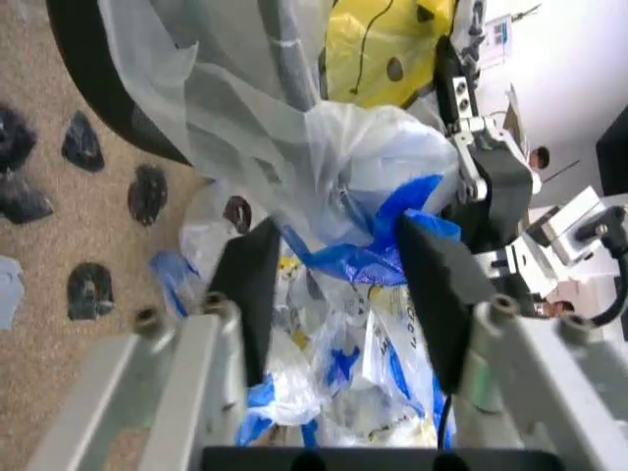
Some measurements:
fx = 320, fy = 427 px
Of the spot at column 406, row 378 and the spot at column 407, row 73, which lies nearer to the camera? The spot at column 407, row 73.
From the camera, how far is the spot at column 487, row 211? 186 millimeters.
From this vantage point, how far off is the spot at column 578, row 210? 201 millimeters.
From where this photo was taken, how far away is the spot at column 473, row 239? 199 millimeters.
I'm trying to tell which is farther from the camera, the spot at column 67, row 310 or the spot at column 448, row 62. The spot at column 67, row 310.
Report the point-to-point distance between the spot at column 67, row 310 and the spot at column 407, row 73. 427 millimeters.
Q: distance between the spot at column 448, row 62 and the spot at column 473, row 239? 107 millimeters.
